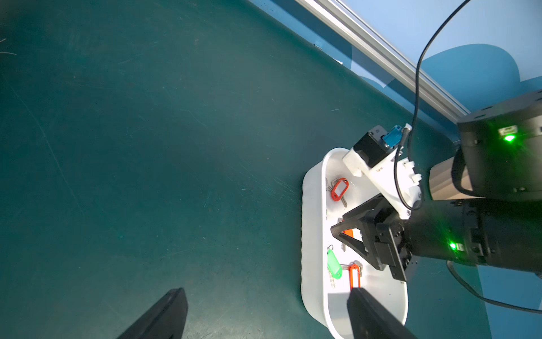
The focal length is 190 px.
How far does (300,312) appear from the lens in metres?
0.266

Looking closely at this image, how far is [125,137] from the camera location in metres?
0.219

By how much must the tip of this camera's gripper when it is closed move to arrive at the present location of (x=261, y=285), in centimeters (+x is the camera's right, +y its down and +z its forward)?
(-0.9, 8.3, 15.5)

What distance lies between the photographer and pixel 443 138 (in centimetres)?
58.6

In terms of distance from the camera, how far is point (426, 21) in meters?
0.363

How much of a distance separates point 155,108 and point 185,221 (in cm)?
13.9

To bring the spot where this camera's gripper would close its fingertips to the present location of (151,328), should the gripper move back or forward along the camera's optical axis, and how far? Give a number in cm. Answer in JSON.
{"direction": "back", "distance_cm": 2.9}

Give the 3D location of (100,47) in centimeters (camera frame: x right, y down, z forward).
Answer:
(-20.2, -14.8, 22.8)

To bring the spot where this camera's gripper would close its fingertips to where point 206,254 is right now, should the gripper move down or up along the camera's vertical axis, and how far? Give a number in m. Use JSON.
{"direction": "down", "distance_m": 0.037}

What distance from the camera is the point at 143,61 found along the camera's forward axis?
0.809 ft

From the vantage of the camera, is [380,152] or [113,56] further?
[113,56]

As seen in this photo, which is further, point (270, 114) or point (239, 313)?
point (270, 114)

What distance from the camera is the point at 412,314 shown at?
1.198 feet

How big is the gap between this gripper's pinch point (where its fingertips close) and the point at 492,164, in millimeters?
166

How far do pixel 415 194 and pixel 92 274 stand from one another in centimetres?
32.9

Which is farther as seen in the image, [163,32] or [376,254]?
[163,32]

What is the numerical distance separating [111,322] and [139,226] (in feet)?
0.277

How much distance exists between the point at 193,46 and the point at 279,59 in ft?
0.501

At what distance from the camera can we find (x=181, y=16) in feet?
0.933

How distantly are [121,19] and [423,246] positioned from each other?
1.406 feet

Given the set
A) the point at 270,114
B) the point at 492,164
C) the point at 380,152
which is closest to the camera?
the point at 492,164

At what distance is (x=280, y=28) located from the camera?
1.217 feet

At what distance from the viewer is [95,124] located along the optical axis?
20.9cm

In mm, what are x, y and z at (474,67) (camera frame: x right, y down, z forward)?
(465, -233, 426)

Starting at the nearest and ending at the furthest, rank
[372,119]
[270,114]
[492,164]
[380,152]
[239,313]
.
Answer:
[492,164]
[380,152]
[239,313]
[270,114]
[372,119]

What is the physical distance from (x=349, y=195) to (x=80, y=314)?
37.8 cm

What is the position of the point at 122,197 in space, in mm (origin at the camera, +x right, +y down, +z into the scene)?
(-158, 20, 206)
